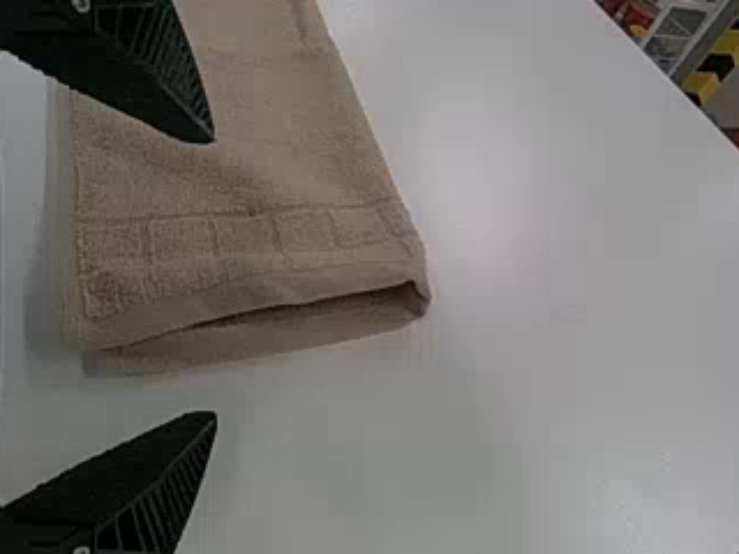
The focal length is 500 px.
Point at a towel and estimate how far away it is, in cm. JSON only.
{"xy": [245, 248], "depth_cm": 24.8}
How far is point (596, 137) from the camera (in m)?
0.428
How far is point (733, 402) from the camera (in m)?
0.294
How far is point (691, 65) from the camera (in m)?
2.107
